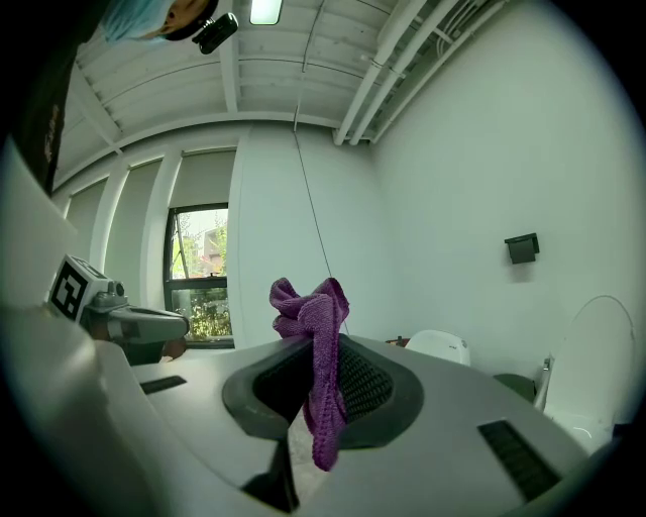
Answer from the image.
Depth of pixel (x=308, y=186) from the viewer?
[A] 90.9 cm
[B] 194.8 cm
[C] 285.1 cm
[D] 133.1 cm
D

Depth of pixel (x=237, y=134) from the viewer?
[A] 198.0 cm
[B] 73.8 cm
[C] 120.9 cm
C

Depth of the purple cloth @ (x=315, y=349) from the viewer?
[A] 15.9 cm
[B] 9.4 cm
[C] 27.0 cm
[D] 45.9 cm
B

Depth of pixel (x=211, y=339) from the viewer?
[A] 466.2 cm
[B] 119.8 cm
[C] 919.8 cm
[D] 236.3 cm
B

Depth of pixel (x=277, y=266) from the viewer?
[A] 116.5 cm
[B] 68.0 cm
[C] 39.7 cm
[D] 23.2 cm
A

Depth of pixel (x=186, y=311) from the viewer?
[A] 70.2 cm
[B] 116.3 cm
B

